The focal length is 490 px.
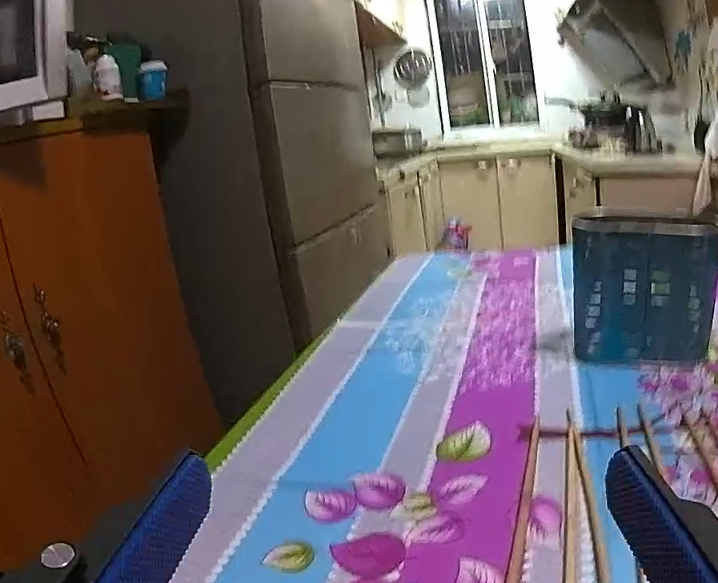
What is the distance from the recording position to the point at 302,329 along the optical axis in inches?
42.81

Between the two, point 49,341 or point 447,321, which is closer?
point 447,321

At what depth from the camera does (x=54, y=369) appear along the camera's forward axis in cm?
69.9

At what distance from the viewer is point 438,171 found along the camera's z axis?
320.4 cm

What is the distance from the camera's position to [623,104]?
1968 mm

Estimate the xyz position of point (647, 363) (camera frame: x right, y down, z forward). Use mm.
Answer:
(283, 70, 424)

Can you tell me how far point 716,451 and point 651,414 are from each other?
0.238 feet

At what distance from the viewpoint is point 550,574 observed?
9.37 inches

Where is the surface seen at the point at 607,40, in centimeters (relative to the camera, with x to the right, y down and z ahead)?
(134.7, -142.8, 224.1)

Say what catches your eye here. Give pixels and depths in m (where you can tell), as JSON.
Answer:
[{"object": "tall fridge", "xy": [247, 83], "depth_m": 0.938}, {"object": "barred window", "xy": [481, 43]}]

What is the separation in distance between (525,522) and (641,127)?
7.041 ft

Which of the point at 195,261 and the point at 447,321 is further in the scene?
the point at 195,261

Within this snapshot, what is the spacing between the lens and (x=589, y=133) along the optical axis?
2.16m

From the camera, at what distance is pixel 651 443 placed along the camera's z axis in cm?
31.6

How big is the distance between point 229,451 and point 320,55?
1.01 m

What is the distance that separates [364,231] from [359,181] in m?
0.14

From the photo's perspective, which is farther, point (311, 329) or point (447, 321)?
point (311, 329)

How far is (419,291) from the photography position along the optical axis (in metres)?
0.74
